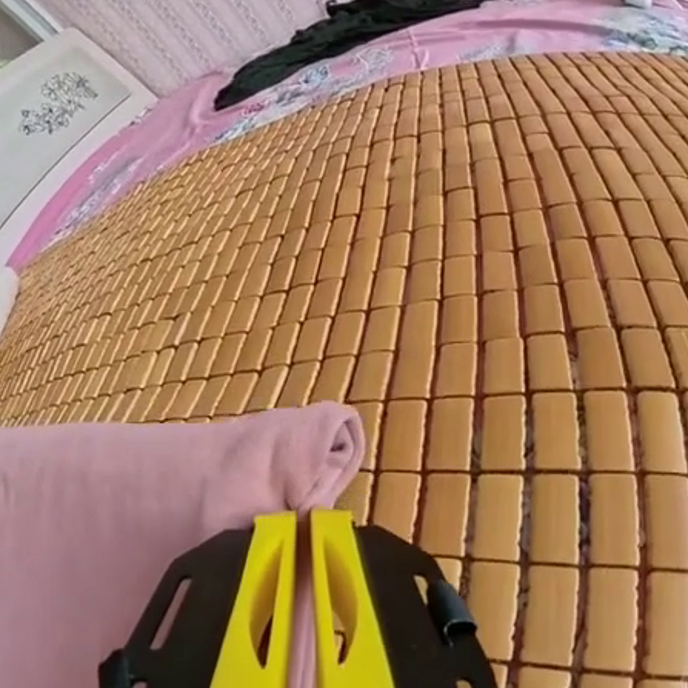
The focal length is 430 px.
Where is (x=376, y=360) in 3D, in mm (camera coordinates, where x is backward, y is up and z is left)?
(-297, -11, -22)

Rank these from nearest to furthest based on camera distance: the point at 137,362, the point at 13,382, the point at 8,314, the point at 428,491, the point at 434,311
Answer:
the point at 428,491 < the point at 434,311 < the point at 137,362 < the point at 13,382 < the point at 8,314

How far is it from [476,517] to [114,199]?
3.634 ft

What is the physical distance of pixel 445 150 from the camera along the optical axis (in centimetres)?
45.4

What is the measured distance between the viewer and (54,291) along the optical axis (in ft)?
2.509

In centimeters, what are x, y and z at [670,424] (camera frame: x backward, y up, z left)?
(-19.1, -2.6, -17.1)

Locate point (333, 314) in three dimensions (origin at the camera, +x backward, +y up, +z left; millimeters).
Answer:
(-350, 23, 8)

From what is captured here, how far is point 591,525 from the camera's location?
0.175m

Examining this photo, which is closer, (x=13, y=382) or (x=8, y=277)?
(x=13, y=382)

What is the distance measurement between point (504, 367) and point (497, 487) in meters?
0.077

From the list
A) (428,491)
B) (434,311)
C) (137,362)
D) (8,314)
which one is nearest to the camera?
(428,491)

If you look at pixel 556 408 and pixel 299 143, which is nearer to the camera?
pixel 556 408

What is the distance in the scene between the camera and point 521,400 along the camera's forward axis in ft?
0.768

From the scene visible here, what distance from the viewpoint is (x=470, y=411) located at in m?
0.242

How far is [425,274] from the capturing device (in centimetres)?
33.7

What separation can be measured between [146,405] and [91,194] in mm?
1180

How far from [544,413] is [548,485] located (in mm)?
42

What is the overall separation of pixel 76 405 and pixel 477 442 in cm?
43.4

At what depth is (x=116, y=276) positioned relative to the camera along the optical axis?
2.001ft

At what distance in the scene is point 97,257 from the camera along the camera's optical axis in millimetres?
729

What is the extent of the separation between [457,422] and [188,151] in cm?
89.9

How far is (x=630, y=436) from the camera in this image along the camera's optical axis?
7.72 inches

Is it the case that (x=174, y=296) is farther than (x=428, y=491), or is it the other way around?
(x=174, y=296)
